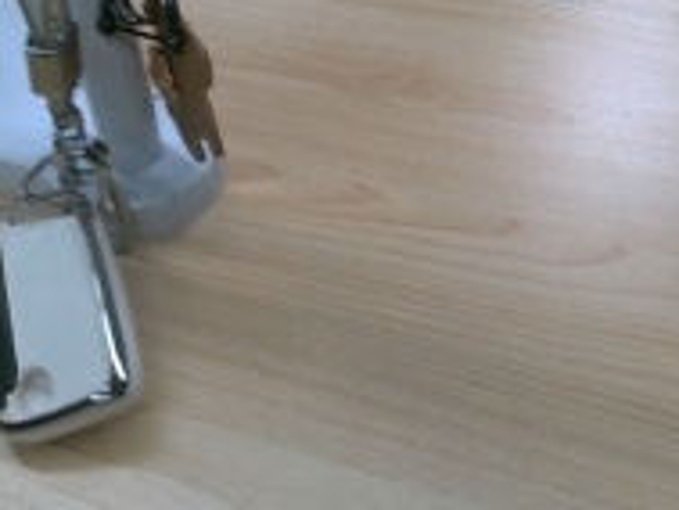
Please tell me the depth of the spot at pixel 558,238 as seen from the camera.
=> That's 0.251 m.
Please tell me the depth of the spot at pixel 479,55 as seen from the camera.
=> That's 0.310 m.
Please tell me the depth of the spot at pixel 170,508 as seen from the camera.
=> That's 0.197 m.
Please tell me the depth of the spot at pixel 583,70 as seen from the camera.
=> That's 0.305 m.
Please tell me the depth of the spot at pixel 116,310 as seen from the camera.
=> That's 0.200 m.
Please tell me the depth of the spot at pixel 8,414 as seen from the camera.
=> That's 0.194 m.
